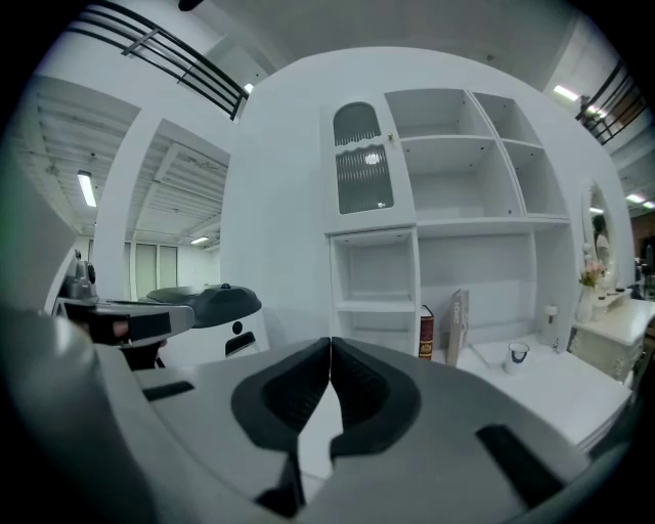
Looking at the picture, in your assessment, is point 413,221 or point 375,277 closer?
point 413,221

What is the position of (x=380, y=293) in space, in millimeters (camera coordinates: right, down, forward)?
(230, 147, 695)

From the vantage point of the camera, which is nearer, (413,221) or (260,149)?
(413,221)

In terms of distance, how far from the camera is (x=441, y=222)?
0.40 metres

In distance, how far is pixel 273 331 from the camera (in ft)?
3.12

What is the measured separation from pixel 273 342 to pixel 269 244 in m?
0.67

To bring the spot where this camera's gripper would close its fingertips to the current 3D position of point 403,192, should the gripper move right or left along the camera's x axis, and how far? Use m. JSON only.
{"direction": "right", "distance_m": 0.233}

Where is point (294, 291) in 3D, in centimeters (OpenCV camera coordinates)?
(-21.7, 17.4, 89.3)

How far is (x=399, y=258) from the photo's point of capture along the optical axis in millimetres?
665

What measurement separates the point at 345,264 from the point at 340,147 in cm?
46.9

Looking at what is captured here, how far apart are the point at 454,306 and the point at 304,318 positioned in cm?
74.0

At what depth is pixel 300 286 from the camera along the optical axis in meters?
0.88

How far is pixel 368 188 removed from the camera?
18.70 inches

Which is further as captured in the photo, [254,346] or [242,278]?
[242,278]

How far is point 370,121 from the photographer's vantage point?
1.545ft

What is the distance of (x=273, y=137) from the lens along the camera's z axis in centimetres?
102.2

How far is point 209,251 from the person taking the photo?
5.18 m

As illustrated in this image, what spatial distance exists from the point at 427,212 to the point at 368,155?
0.37m

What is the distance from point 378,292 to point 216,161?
80.76 inches

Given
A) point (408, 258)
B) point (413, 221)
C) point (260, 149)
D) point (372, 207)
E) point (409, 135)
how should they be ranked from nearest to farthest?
point (413, 221) < point (372, 207) < point (408, 258) < point (409, 135) < point (260, 149)

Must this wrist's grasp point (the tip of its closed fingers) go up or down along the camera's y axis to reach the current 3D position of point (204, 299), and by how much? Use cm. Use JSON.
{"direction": "down", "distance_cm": 8.9}

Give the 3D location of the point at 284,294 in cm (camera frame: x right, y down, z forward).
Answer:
(-29.0, 20.0, 92.1)

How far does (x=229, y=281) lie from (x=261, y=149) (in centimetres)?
114.2

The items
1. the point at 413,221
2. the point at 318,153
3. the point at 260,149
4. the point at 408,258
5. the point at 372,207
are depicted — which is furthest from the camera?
the point at 260,149

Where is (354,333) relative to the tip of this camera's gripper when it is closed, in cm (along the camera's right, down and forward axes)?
(12.5, 30.2, 61.8)

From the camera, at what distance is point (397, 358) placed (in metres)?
0.07

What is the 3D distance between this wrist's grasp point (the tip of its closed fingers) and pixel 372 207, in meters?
0.45
